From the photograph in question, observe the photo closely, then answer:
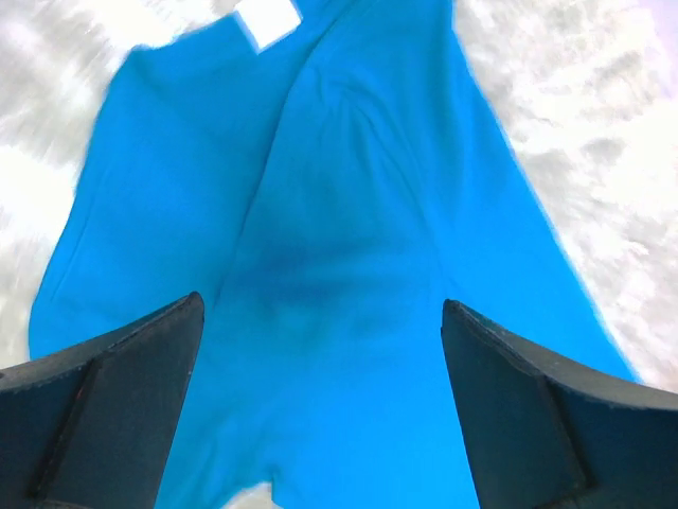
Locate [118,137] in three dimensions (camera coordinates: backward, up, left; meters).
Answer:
(-0.222, 0.065, 0.118)

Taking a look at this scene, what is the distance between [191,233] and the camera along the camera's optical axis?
25.1 cm

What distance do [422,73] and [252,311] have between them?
188 mm

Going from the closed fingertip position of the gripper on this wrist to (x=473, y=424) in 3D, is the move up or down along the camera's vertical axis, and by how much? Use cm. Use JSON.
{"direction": "down", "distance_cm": 2.8}

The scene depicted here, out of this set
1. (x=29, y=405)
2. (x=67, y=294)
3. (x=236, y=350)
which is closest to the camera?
(x=29, y=405)

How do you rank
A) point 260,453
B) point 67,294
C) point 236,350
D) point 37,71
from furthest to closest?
point 260,453
point 236,350
point 67,294
point 37,71

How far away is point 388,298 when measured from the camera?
30.4 cm

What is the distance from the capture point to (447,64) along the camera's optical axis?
0.260m

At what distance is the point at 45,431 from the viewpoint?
0.232ft

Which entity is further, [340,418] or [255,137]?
[340,418]

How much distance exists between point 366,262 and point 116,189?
0.161 meters

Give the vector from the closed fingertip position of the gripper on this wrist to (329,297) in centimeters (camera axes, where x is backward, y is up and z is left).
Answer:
(-14.2, -1.0, -0.1)

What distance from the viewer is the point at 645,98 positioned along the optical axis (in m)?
0.322

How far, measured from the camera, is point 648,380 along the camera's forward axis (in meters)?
0.454

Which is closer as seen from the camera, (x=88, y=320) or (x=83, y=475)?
(x=83, y=475)

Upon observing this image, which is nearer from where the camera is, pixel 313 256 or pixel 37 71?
pixel 37 71

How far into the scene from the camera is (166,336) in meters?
0.119

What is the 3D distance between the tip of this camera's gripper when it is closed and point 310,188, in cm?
13.0

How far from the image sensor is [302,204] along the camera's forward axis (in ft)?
0.868

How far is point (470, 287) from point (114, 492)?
28.3cm

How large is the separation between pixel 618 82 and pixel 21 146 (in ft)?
1.291

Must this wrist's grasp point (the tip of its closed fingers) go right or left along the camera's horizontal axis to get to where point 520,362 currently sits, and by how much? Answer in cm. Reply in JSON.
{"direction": "right", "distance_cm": 4.5}

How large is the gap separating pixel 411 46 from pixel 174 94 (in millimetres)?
142

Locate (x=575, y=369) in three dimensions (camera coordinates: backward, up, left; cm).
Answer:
(-8.5, -2.3, -4.9)

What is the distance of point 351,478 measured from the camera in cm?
36.0

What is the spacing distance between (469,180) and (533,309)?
0.457 feet

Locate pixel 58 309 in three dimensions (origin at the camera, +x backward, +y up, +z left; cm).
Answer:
(-24.2, -3.1, 16.4)
